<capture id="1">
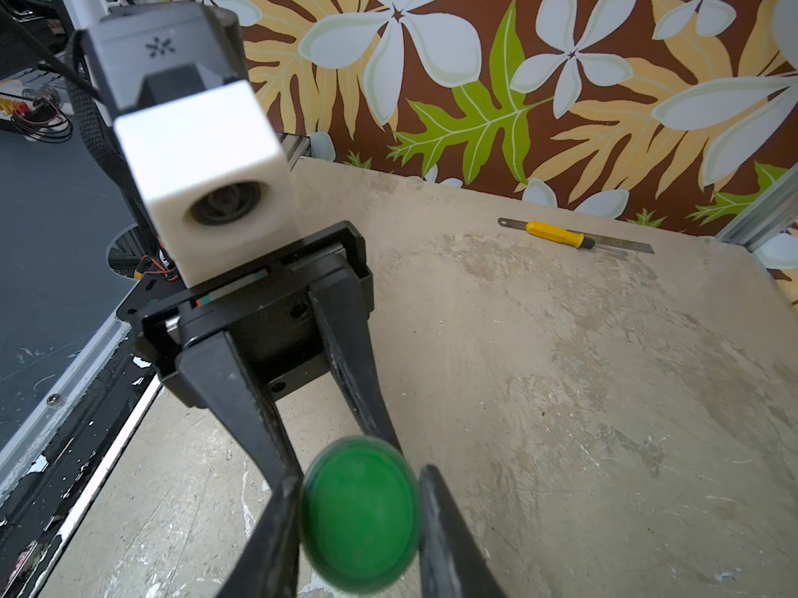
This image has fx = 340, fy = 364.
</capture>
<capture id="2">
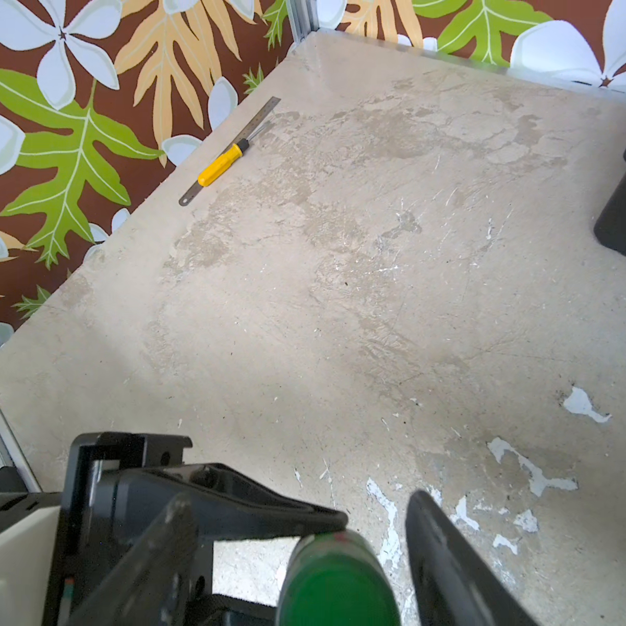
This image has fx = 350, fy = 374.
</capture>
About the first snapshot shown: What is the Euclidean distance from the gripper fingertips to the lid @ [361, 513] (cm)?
0.8 cm
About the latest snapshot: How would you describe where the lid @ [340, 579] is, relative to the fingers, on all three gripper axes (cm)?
1.1 cm to the right, 1.3 cm down, 0.9 cm back
